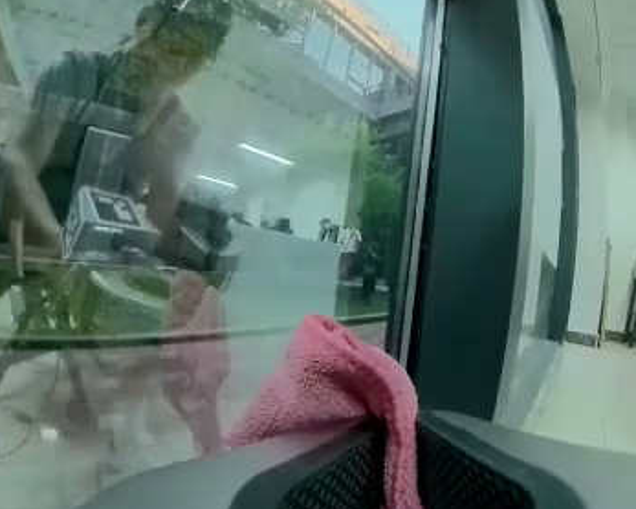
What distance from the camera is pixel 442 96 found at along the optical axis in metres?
0.260

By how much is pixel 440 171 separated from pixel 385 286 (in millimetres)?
132

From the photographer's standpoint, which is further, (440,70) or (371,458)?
(440,70)

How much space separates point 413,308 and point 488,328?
0.078 metres

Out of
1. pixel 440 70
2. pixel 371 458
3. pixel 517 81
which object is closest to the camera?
pixel 371 458

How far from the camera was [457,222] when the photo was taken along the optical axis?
23.4cm

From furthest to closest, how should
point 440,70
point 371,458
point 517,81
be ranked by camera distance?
point 440,70 > point 517,81 > point 371,458

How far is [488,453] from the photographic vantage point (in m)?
0.055

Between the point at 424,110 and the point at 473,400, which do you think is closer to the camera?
the point at 473,400

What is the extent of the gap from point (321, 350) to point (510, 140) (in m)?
0.238

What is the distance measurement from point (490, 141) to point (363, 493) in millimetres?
275

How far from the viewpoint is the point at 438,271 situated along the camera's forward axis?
243 millimetres

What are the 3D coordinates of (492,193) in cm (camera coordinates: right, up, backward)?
(14.9, 5.8, -20.9)

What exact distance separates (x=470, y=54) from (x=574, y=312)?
8.775 feet

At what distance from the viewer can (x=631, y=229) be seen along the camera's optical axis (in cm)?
159.0

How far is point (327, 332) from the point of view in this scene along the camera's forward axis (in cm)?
10.1

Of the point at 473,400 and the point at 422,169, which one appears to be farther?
the point at 422,169

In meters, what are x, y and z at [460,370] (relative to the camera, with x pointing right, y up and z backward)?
(0.126, -0.107, -0.214)

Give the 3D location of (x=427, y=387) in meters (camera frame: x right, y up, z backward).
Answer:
(0.103, -0.132, -0.236)

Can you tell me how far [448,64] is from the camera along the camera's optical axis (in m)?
0.259

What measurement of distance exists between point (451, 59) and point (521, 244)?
228 mm

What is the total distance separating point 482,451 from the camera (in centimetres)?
5.7

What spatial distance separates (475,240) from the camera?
0.715ft
